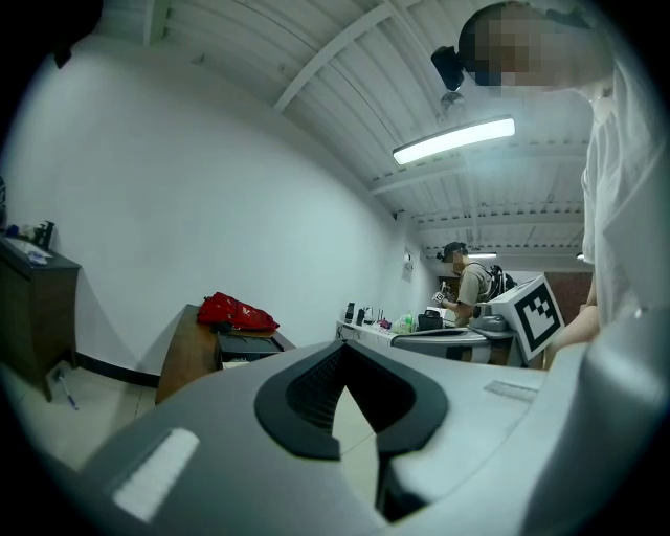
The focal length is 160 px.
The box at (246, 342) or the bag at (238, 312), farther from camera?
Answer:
The bag.
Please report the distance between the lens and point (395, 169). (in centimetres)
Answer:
201.2 centimetres.
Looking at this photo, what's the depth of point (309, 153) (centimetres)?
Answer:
154.3 centimetres.
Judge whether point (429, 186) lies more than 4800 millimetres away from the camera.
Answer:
No.
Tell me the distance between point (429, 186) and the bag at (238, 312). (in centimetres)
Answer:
288.6 centimetres.
